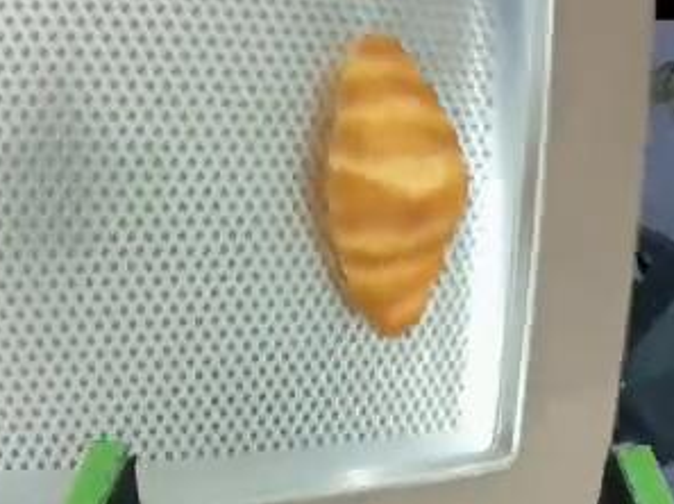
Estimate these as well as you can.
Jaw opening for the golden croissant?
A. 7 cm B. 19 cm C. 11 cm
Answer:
A.
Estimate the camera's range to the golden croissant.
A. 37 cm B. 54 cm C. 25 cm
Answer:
A.
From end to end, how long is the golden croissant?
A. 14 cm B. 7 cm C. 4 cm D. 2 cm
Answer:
A.
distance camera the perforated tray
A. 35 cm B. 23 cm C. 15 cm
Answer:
A.
